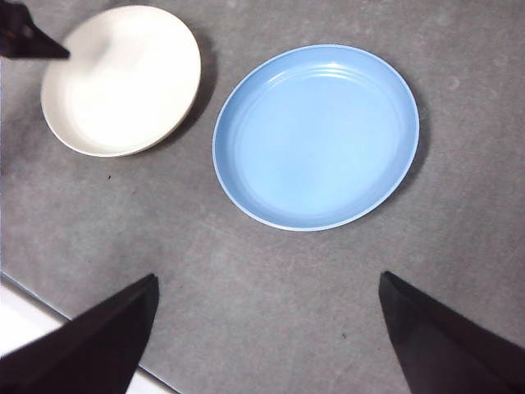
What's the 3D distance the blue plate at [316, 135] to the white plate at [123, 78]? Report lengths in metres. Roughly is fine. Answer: About 0.27 meters apart.
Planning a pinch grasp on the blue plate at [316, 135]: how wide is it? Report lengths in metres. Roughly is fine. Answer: Just about 0.20 meters.
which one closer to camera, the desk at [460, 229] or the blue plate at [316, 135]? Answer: Closer: the desk
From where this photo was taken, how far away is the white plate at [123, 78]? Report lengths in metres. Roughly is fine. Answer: Roughly 0.48 meters.
